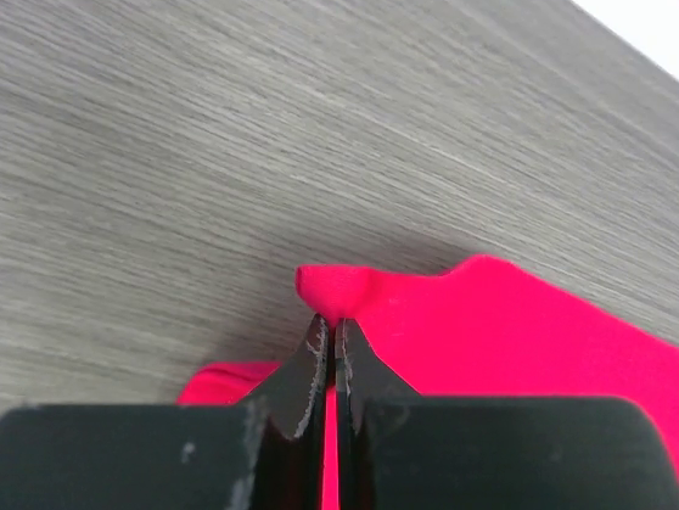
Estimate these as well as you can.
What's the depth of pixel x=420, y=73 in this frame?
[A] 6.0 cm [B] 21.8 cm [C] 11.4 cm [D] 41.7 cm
B
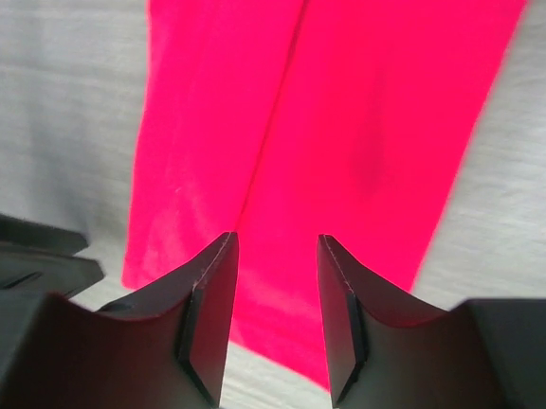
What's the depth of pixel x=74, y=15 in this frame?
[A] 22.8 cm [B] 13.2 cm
A
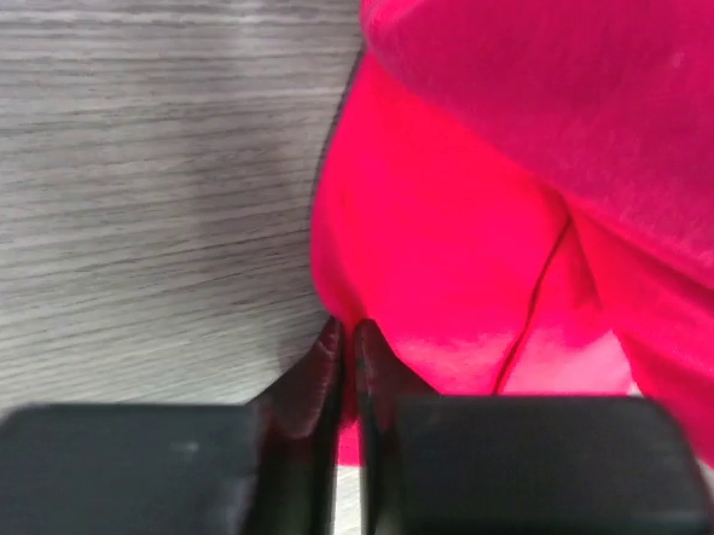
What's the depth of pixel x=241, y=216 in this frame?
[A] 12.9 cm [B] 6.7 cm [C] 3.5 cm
A
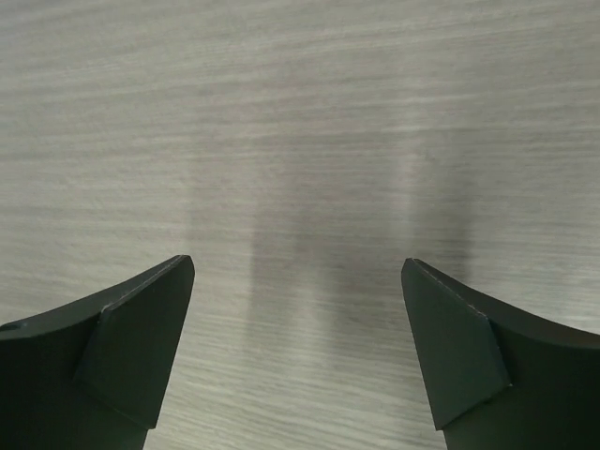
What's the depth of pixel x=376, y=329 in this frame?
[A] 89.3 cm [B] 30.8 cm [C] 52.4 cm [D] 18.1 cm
D
